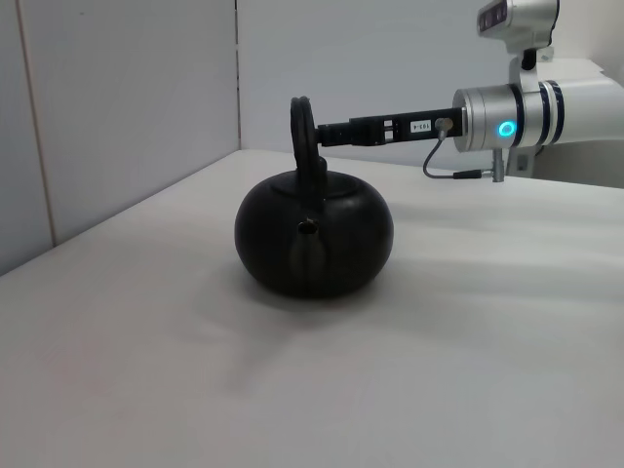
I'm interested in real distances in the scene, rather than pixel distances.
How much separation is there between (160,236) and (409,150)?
40.7 cm

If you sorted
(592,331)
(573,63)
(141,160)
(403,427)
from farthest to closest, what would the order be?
(573,63) → (141,160) → (592,331) → (403,427)

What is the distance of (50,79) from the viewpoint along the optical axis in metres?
0.537

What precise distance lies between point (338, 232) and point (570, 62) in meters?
2.379

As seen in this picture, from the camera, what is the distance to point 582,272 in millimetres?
539

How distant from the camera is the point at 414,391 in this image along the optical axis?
377 millimetres

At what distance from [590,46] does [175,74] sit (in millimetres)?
2325

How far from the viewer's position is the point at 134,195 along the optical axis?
686 mm

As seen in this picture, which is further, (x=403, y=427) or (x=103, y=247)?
(x=103, y=247)

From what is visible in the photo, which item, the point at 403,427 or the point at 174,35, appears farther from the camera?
the point at 174,35

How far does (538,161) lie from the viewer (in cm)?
182.7

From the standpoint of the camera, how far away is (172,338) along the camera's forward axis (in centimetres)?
43.1

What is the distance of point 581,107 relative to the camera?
491 mm

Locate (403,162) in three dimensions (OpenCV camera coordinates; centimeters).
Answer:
(14.2, -10.8, 86.4)

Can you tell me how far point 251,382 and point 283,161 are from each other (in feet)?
1.740

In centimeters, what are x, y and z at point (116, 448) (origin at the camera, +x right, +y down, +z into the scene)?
(-10.3, 11.7, 32.8)

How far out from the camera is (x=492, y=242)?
1.965ft

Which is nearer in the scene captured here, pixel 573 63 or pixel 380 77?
pixel 380 77

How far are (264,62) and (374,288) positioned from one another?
48.2 cm

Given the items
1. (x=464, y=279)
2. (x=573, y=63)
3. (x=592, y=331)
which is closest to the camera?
(x=592, y=331)

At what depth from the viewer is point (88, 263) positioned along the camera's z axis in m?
0.543

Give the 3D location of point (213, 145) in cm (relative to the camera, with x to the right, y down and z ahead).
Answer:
(-13.1, -12.9, 84.3)

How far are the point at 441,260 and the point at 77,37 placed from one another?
39.9 cm
